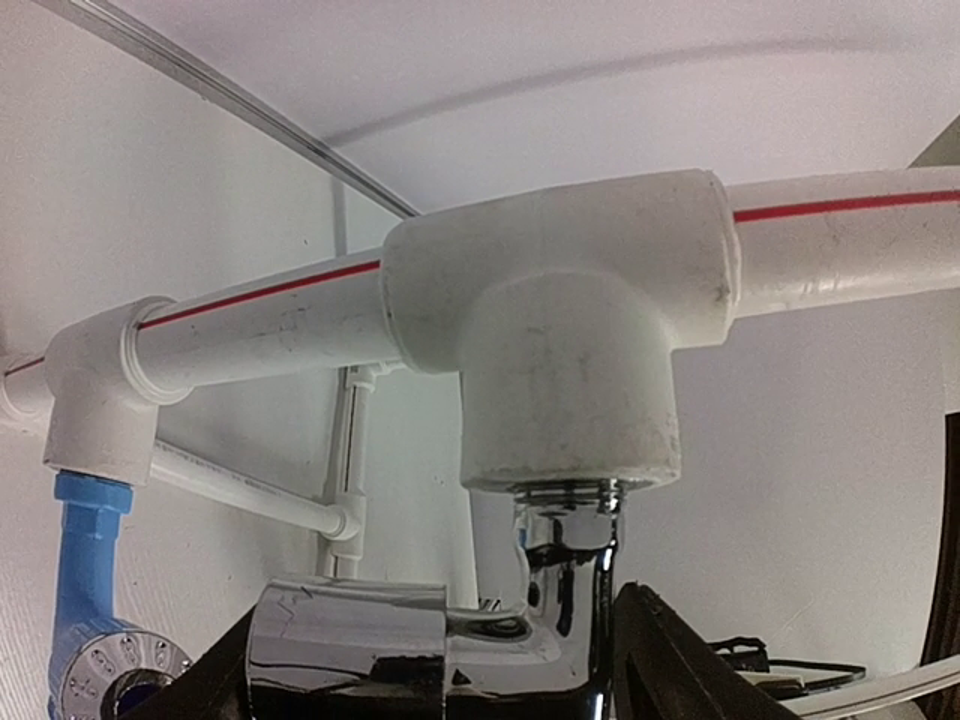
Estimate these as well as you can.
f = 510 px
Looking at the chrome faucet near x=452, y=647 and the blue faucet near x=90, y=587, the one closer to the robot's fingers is the chrome faucet.
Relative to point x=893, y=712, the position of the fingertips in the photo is higher.
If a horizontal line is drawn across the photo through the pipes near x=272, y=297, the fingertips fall below it.
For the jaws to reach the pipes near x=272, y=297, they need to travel 45 millimetres left, 50 millimetres up and 43 millimetres forward.
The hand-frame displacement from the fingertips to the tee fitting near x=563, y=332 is 14 millimetres right, 57 millimetres up and 8 millimetres forward.
